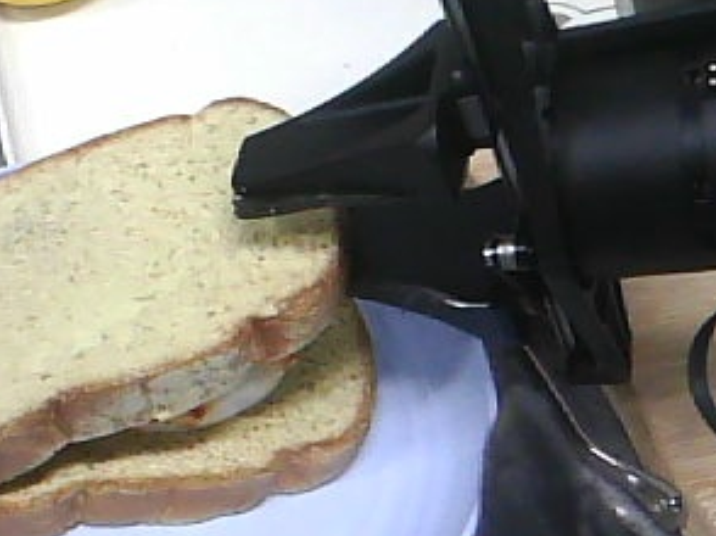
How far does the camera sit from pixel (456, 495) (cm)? About 35.4 cm.
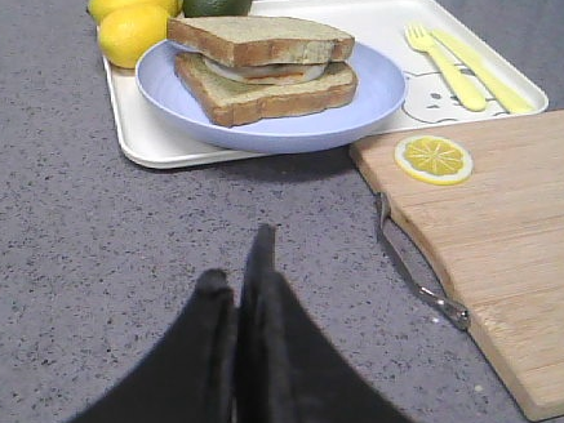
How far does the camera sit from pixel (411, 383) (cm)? About 35.6 cm.
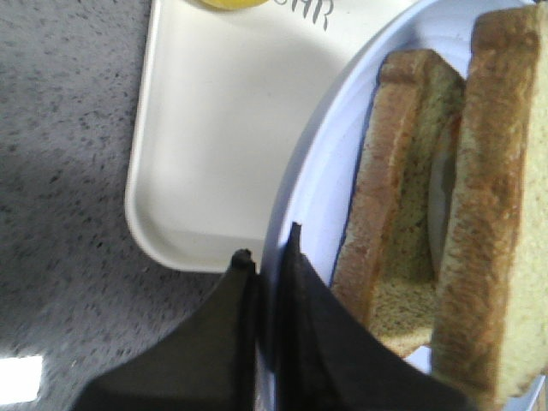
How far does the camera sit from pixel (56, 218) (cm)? About 19.1 cm.
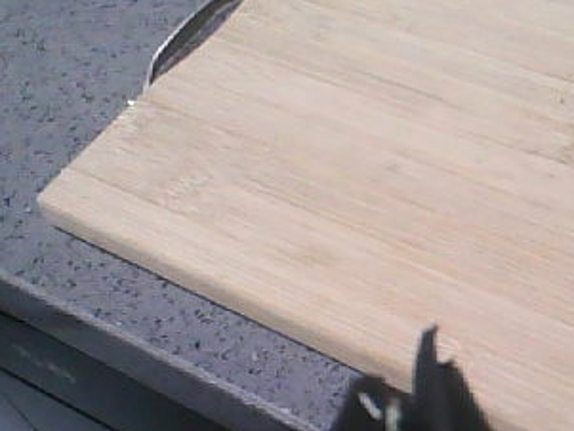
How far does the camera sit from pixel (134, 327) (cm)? About 36.9 cm.
